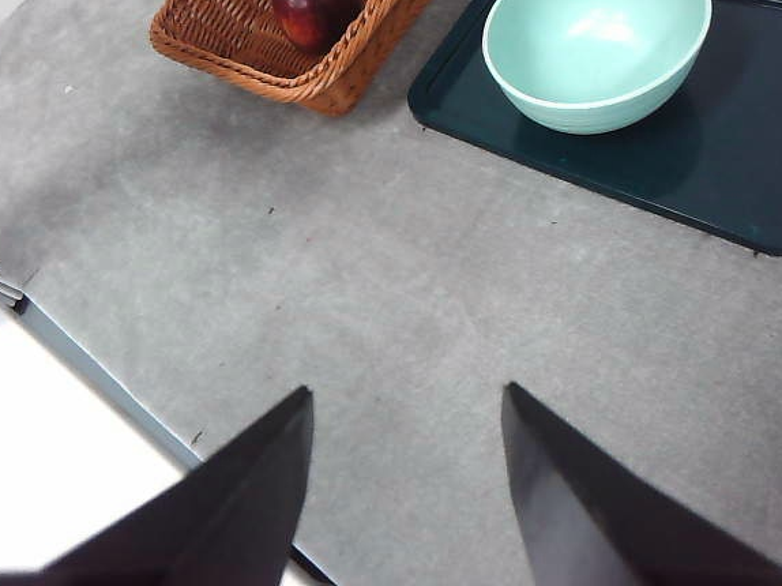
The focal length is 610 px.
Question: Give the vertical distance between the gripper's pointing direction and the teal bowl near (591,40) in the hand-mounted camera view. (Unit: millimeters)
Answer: up: 59

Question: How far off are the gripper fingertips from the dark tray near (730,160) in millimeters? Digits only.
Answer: 288

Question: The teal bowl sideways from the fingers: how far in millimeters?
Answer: right: 119

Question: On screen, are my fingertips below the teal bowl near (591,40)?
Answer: yes

